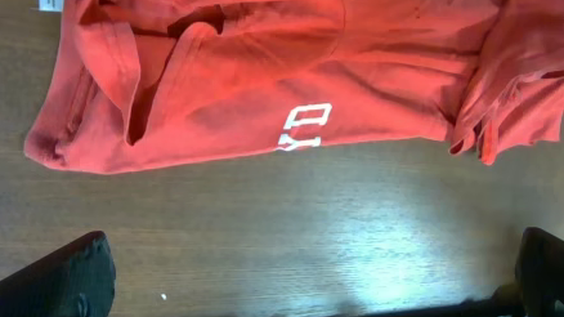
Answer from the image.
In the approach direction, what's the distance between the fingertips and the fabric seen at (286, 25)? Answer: 9.6 inches
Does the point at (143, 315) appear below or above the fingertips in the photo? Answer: below
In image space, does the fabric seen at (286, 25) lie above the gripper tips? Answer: yes
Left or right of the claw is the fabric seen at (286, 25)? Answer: left
